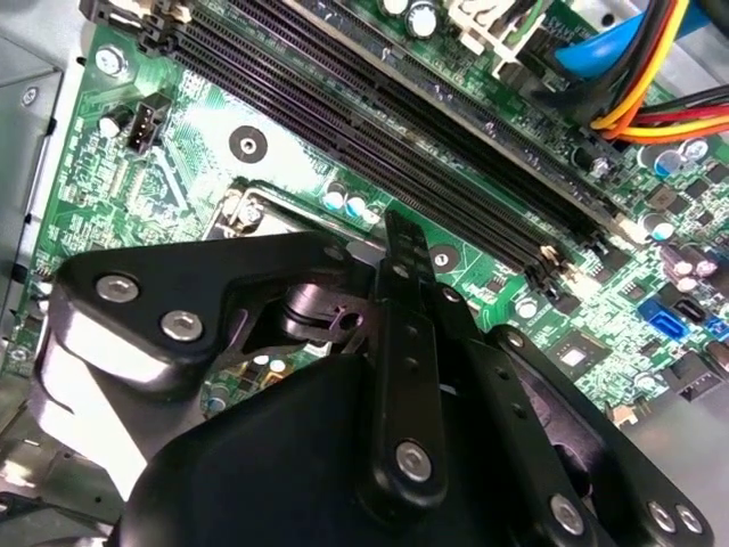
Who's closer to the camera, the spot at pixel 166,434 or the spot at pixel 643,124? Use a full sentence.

Between the spot at pixel 166,434 and the spot at pixel 643,124, the one closer to the camera is the spot at pixel 166,434.

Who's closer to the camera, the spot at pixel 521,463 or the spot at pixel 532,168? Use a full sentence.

Between the spot at pixel 521,463 and the spot at pixel 532,168, the one closer to the camera is the spot at pixel 521,463.

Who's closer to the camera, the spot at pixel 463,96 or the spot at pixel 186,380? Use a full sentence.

Between the spot at pixel 463,96 and the spot at pixel 186,380, the one closer to the camera is the spot at pixel 186,380.

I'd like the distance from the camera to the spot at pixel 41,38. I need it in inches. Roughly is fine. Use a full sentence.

The spot at pixel 41,38 lies at roughly 5 inches from the camera.

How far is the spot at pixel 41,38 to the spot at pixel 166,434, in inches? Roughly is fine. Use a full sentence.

Going straight from the spot at pixel 41,38 to the spot at pixel 166,434 covers 5 inches.

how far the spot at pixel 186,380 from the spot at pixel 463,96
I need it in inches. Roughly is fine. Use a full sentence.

Between the spot at pixel 186,380 and the spot at pixel 463,96, the distance is 4 inches.

